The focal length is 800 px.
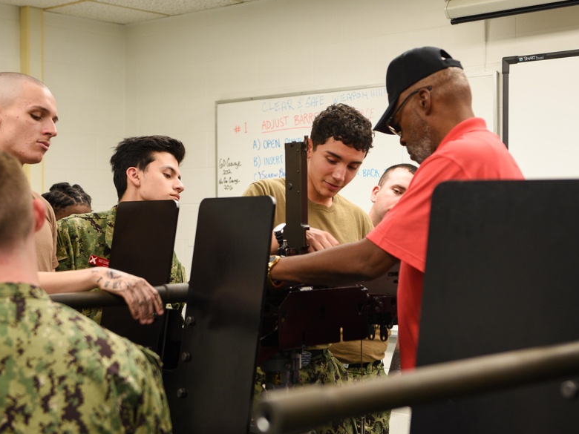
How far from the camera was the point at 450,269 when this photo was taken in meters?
1.23

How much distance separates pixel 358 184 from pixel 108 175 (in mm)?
2039

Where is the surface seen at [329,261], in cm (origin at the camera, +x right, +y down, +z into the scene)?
(9, 10, 171)

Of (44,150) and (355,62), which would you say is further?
(355,62)

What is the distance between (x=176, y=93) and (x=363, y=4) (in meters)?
1.61

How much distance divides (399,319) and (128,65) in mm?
4733

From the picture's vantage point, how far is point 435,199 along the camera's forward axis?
125cm

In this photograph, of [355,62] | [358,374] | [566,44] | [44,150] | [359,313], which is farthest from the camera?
[355,62]

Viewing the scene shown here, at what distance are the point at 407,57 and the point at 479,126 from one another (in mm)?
237

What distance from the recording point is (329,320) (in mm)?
1805

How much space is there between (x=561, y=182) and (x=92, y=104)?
5069 millimetres

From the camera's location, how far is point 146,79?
5884mm

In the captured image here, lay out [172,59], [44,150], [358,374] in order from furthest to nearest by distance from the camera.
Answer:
[172,59] > [358,374] > [44,150]

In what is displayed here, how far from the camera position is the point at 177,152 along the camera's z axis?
292 centimetres

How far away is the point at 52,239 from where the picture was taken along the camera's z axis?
2.35m

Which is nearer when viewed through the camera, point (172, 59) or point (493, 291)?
point (493, 291)

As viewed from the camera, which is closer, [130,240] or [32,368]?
[32,368]

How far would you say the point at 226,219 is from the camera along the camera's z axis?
1.64 metres

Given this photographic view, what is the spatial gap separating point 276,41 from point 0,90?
3.11m

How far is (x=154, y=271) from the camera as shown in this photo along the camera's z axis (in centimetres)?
187

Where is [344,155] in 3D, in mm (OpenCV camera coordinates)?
(173, -193, 2502)

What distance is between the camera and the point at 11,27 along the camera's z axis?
542 centimetres

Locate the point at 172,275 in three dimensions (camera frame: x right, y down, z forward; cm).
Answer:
(-37, 19, 256)
